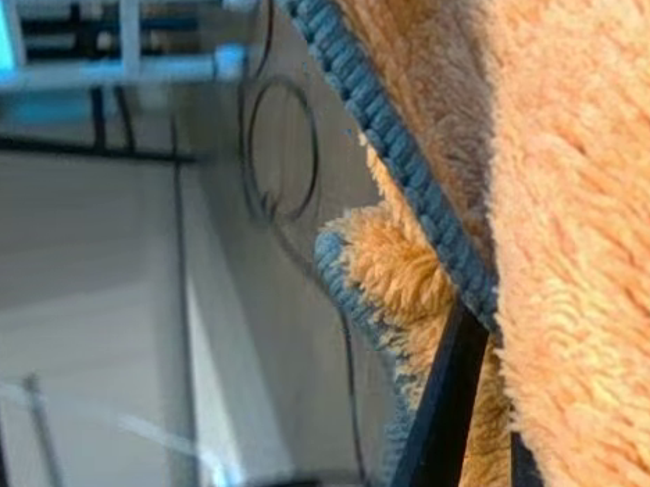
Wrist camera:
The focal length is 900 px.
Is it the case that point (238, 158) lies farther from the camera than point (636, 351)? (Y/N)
Y.
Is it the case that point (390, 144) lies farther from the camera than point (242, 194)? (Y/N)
N.
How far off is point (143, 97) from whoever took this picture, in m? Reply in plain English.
Approximately 1.98 m.
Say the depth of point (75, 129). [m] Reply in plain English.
Roughly 2.04 m.
